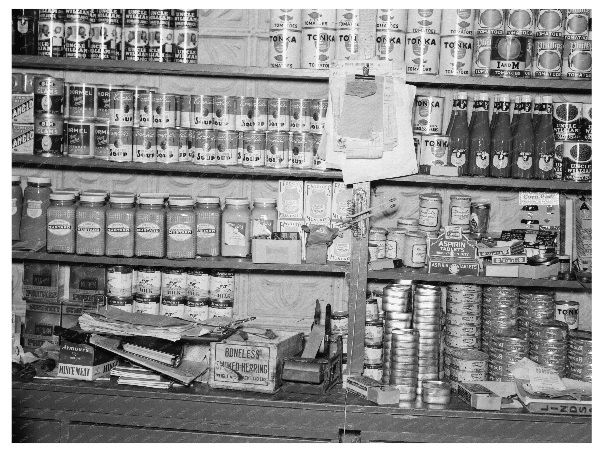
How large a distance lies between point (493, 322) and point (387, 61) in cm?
117

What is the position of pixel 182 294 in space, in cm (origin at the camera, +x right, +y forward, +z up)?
(-51, 268, -29)

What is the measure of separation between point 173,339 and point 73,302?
1.89 feet

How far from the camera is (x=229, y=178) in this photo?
9.63ft

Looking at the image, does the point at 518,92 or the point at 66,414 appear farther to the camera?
the point at 518,92

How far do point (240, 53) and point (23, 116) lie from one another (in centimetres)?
98

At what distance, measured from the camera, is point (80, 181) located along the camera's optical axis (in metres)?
2.97

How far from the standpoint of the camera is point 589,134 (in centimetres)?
253

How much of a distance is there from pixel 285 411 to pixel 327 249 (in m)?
0.67

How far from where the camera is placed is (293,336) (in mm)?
2559

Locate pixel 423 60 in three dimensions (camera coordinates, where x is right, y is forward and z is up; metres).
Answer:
(0.48, 2.47, 0.66)

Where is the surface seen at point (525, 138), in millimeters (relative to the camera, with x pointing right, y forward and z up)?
(917, 2551, 360)

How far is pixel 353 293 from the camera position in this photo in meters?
2.52

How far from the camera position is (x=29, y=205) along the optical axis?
2.64m

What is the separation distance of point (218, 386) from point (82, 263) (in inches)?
33.6

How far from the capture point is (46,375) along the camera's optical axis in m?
2.47

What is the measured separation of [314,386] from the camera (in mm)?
2375

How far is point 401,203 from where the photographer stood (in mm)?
2918

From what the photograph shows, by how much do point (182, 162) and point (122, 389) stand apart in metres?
0.93
